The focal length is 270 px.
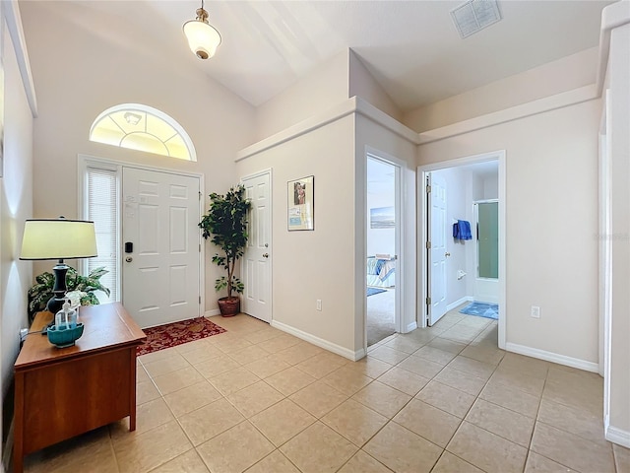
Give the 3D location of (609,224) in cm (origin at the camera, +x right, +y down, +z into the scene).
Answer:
(173, -7, 161)

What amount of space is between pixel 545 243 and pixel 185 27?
393cm

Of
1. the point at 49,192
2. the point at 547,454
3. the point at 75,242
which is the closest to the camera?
the point at 547,454

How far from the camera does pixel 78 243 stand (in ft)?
5.85

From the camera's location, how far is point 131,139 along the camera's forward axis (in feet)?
11.5

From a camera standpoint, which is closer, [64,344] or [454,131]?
[64,344]

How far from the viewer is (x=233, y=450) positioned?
1.53 m

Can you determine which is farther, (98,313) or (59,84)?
(59,84)

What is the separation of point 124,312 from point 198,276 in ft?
5.80

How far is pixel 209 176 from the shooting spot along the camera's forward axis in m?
4.04

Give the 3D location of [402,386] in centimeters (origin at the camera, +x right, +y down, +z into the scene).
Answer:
(69, 119, 217)

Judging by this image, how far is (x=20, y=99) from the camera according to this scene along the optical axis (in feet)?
6.76

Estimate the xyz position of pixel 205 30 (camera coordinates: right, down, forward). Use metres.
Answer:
(-1.01, -1.90, 2.53)

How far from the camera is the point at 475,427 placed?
5.59 feet

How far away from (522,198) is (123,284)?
14.9ft

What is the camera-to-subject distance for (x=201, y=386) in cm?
218

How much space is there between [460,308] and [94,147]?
5458 mm

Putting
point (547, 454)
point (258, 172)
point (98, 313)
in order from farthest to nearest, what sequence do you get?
point (258, 172)
point (98, 313)
point (547, 454)

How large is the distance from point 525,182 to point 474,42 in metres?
1.47

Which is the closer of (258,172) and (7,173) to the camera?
(7,173)

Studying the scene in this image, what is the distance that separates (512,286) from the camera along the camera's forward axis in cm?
281

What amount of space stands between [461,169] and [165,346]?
16.7 ft

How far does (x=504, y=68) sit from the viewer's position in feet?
9.47
